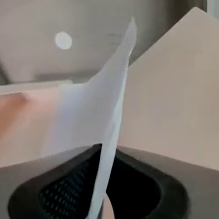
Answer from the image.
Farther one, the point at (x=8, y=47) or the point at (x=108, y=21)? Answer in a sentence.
The point at (x=8, y=47) is further.
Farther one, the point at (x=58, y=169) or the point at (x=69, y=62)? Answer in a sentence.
The point at (x=69, y=62) is further.
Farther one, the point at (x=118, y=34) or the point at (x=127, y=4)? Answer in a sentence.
The point at (x=118, y=34) is further.
